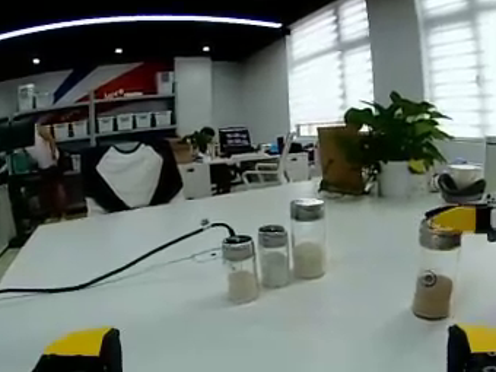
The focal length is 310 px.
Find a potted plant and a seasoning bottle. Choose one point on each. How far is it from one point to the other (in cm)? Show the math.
Potted plant: at (401, 133), depth ≈ 95.7 cm
Seasoning bottle: at (308, 213), depth ≈ 46.2 cm
Offset in the image plane ≈ 42.1 cm
Depth offset = 95.7 - 46.2 = 49.5 cm
Distance = √(offset in the image plane² + depth offset²) = √(42.1² + 49.5²) = 65.0 cm
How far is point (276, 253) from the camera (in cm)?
44.7
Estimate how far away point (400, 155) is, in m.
0.99
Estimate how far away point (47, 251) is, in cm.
59.6
